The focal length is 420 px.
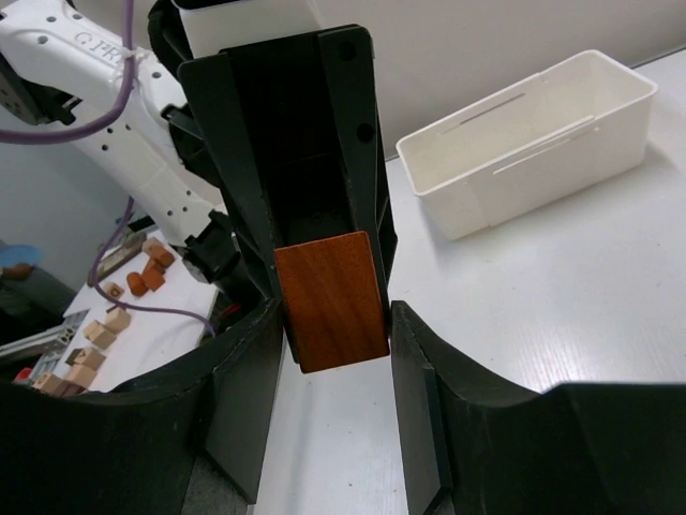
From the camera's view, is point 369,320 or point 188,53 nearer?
point 369,320

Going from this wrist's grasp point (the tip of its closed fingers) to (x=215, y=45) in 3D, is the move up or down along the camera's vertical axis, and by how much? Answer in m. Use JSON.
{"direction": "up", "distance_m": 0.108}

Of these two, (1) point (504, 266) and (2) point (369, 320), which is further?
(1) point (504, 266)

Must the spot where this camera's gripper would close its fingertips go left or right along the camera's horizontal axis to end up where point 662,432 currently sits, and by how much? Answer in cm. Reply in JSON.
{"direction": "right", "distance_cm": 3.6}

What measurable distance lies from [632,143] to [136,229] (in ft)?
3.667

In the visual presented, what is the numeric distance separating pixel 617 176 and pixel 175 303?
0.703 metres

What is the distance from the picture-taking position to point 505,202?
1.623 ft

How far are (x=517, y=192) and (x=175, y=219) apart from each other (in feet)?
1.370

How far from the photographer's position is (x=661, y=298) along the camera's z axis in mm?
371

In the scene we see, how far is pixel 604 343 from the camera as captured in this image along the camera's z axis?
369mm

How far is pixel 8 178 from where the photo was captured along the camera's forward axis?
181.4 centimetres

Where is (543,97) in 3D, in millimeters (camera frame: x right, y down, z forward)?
(252, -207, 549)

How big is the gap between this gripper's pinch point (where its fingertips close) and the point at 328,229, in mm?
74

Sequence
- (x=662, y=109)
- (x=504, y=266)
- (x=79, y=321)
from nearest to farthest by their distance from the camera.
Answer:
(x=504, y=266)
(x=662, y=109)
(x=79, y=321)

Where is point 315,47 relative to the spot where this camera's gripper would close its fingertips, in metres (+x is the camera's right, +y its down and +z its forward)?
(-0.010, -0.105, 0.026)

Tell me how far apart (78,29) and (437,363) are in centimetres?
40.5

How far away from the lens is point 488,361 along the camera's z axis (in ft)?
1.343

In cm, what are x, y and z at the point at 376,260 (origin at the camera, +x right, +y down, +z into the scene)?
(0.9, 0.2, 16.3)

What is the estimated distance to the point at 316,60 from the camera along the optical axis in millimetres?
179

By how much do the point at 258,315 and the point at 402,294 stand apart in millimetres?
397

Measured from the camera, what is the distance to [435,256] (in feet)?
1.756

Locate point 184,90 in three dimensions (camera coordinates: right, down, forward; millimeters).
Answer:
(-66, -65, 165)

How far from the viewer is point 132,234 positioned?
42.38 inches

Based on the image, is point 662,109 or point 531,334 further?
point 662,109

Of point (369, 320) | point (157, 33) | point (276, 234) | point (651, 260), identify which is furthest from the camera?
point (651, 260)

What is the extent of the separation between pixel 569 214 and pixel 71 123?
1.793 ft

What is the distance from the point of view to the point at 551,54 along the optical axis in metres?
0.663
